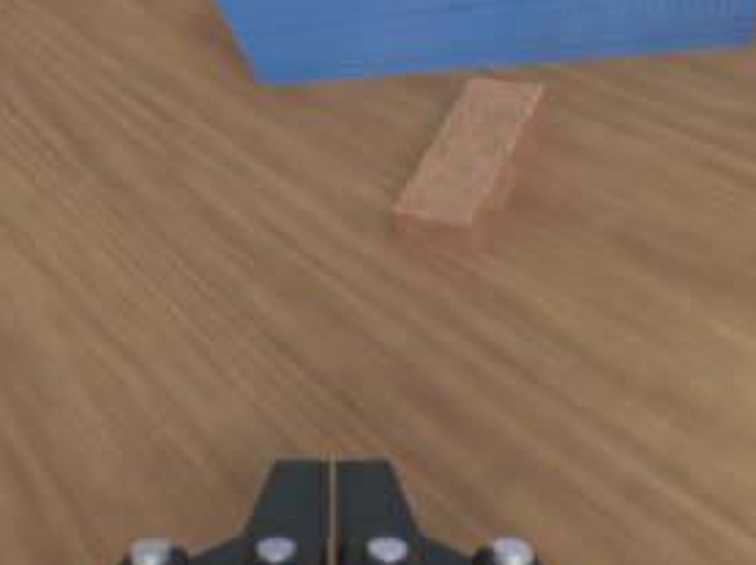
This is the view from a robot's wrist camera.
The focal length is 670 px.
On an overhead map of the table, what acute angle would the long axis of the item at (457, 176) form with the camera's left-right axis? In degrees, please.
62 deg
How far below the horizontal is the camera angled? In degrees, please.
53 deg
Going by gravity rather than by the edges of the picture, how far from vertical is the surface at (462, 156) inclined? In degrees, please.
90 deg
